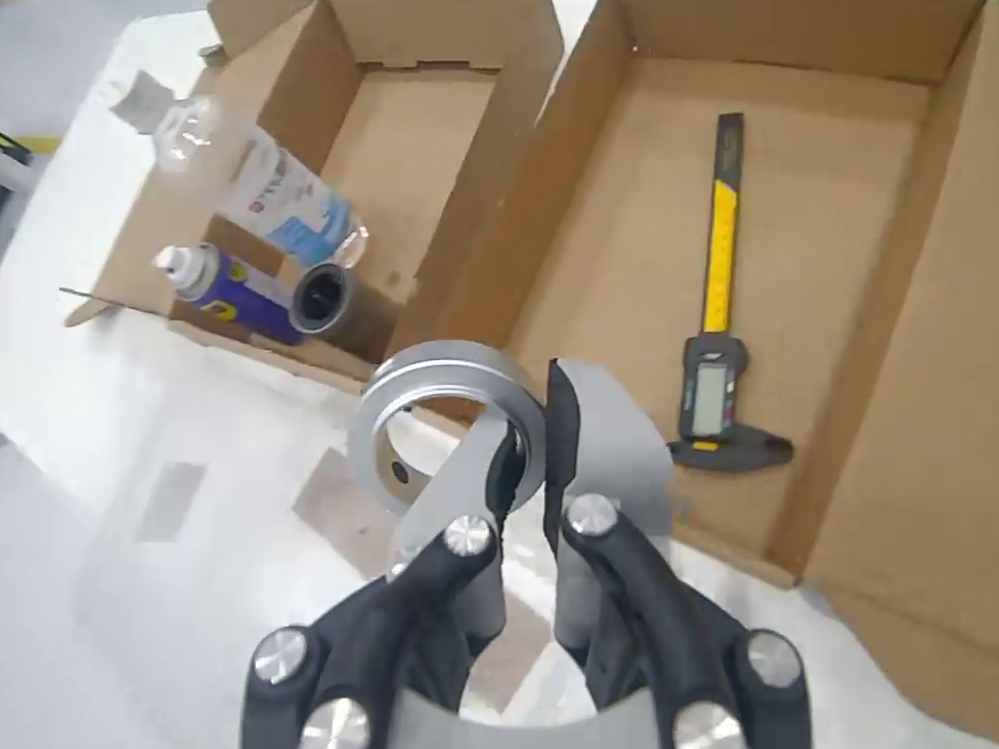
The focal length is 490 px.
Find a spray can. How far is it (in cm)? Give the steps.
Position in the image: (235, 293)
Endpoints: (218, 318), (245, 263)
Apparent span = sqrt((245 - 218)^2 + (318 - 263)^2) = 61 px
Real span ≈ 4.3 cm
Depth = focal length * real span / apparent span = 490 * 4.3 / 61 = 34.5 cm
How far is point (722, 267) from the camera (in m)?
0.295
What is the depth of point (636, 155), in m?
0.341
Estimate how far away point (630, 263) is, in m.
0.325
